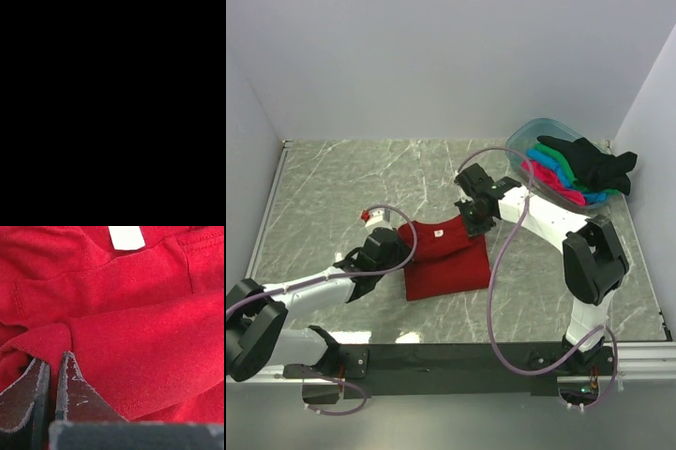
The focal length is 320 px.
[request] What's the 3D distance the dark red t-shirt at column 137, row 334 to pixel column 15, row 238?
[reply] Approx. 8.5 cm
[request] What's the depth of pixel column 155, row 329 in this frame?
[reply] Approx. 17.8 cm
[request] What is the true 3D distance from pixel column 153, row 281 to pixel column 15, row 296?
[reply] Approx. 10.4 cm
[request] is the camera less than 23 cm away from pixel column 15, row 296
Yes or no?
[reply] Yes
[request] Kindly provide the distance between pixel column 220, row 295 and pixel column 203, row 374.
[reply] Approx. 5.1 cm
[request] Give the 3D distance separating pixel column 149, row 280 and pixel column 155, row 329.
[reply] Approx. 6.3 cm
